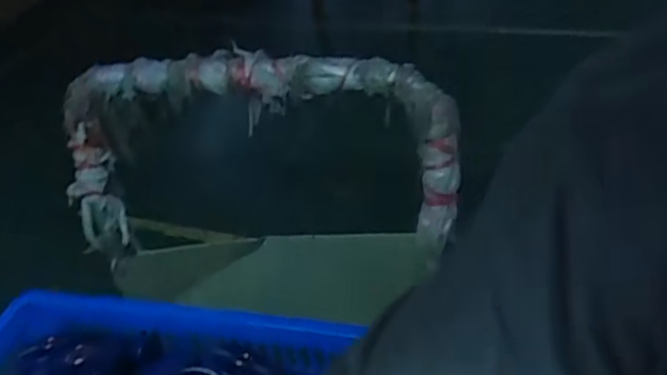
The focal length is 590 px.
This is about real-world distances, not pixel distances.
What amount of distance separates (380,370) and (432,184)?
0.422 metres

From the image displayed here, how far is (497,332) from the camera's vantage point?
230 millimetres

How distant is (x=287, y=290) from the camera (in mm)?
949

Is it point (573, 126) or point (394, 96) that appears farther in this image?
point (394, 96)

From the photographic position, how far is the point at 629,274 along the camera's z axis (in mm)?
196

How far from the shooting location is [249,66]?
2.262 ft

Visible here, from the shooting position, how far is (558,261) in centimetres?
21.0

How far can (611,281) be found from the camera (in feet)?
0.656

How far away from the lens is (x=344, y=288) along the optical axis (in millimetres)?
921

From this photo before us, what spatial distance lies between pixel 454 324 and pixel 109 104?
0.644m

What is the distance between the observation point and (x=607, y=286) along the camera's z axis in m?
0.201

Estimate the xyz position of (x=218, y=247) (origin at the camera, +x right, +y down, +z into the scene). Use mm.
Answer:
(-176, 93, 912)

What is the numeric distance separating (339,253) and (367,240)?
54 millimetres

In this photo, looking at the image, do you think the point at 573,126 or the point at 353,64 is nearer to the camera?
the point at 573,126

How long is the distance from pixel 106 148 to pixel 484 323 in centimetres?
69.6

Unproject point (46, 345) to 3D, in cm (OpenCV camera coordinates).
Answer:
(-40.3, 22.1, 83.4)

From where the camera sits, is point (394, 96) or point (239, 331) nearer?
point (394, 96)

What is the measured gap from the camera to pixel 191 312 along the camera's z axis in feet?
2.520

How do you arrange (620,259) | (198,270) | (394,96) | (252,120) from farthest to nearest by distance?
(198,270), (252,120), (394,96), (620,259)

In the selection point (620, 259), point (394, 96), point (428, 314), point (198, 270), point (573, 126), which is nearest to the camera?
point (620, 259)

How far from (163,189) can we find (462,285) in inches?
38.08

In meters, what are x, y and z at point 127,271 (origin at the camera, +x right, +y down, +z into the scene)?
(-0.314, 0.128, 0.905)

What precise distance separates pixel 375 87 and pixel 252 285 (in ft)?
1.435
